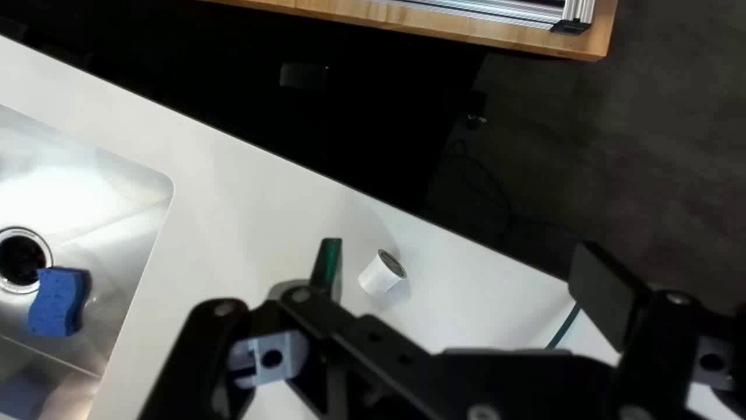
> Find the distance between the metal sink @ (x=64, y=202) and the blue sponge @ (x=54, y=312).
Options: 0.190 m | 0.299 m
0.190 m
